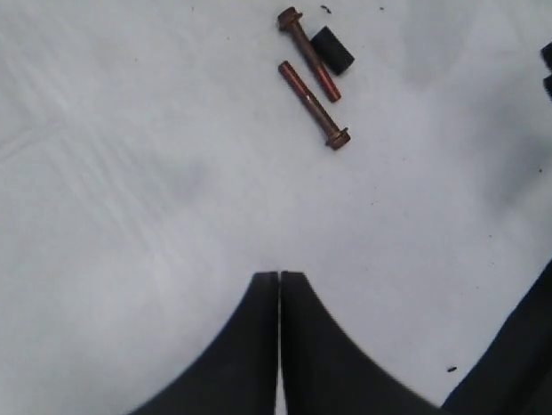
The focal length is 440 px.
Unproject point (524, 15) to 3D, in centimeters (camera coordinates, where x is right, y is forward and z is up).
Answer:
(25.7, 44.9, 19.8)

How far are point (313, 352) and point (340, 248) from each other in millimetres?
238

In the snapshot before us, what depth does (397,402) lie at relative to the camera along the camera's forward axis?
6.3 centimetres

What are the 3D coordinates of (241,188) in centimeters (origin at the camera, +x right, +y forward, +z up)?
(-2.3, 28.9, 1.3)

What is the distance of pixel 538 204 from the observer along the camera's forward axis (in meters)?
0.409

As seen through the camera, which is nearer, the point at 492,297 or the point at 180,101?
the point at 180,101

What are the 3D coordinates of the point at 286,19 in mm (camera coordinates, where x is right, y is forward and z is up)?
(8, 310, 135)

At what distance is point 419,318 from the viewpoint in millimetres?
332

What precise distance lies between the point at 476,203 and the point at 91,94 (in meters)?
0.311

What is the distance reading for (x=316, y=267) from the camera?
303 millimetres

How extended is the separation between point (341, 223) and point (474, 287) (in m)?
0.131

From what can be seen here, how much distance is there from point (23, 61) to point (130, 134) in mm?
68

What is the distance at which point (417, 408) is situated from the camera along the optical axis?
0.203 ft

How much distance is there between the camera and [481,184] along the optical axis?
1.255 feet

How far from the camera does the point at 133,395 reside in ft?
0.802

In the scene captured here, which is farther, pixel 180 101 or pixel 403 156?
pixel 403 156

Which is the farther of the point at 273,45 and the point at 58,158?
the point at 273,45

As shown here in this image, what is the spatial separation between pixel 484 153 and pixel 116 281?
32.2cm

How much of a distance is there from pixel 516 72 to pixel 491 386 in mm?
289

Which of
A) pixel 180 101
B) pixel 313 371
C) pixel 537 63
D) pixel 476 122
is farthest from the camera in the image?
pixel 537 63

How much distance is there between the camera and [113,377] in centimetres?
24.2

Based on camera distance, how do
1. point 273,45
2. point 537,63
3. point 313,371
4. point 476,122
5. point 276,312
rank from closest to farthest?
1. point 313,371
2. point 276,312
3. point 273,45
4. point 476,122
5. point 537,63

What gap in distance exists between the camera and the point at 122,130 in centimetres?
26.2
